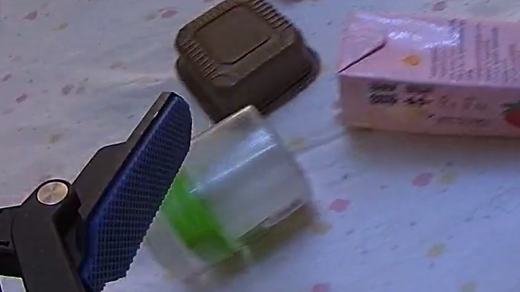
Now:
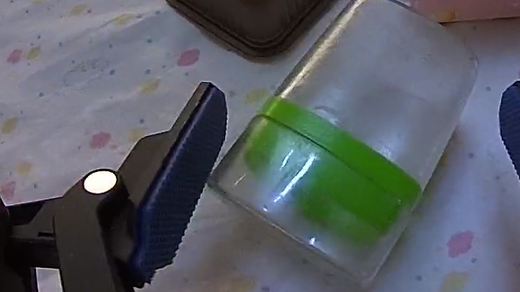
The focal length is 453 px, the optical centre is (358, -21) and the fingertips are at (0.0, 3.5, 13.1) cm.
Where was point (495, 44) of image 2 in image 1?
[405, 152]
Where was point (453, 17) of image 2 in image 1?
[373, 126]
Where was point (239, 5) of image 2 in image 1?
[213, 92]
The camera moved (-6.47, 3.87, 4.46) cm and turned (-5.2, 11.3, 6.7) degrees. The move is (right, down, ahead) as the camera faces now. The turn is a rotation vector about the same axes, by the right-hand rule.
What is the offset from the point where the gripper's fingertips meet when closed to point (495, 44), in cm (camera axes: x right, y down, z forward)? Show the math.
In image 1: (405, 152)
Lens distortion: small
With the camera's turn undone = (405, 152) rotated by (5.2, -11.3, -6.7) degrees = (332, 104)
Parallax in x = 332 - 495 = -163 px
Pixels from centre = 332 - 358 = -26 px
Depth = (focal length * move right - pixels from centre * move ahead) / parallax = (453 * (-6.47) - (-26) * 4.46) / (-163) = (-2930.91 - (-115.96)) / (-163) = -2814.95 / (-163) = 17.3 cm
Right of the camera ~ 5.4 cm
Down from the camera ~ 2.6 cm
From the fingertips = (right, down, depth) - fingertips = (5.4, 2.6, 17.3) - (0.0, 3.5, 13.1) = (5.4, -0.9, 4.2) cm
Is that point where the fingertips would close? no
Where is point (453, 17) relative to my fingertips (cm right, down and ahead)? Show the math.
In image 1: (373, 126)
Lens distortion: small
With the camera's turn undone = (373, 126) rotated by (5.2, -11.3, -6.7) degrees = (298, 85)
Parallax in x = 298 - 453 = -155 px
Pixels from centre = 298 - 358 = -60 px
Depth = (focal length * move right - pixels from centre * move ahead) / parallax = (453 * (-6.47) - (-60) * 4.46) / (-155) = (-2930.91 - (-267.6)) / (-155) = -2663.31 / (-155) = 17.2 cm
Right of the camera = (x - centre x) * depth / focal length = (453 - 358) * 17.2 / 453 = 3.6 cm
Down from the camera = (y - centre y) * depth / focal length = (17 - (-21)) * 17.2 / 453 = 1.4 cm
From the fingertips = (right, down, depth) - fingertips = (3.6, 1.4, 17.2) - (0.0, 3.5, 13.1) = (3.6, -2.1, 4.1) cm
Is that point where the fingertips would close? no
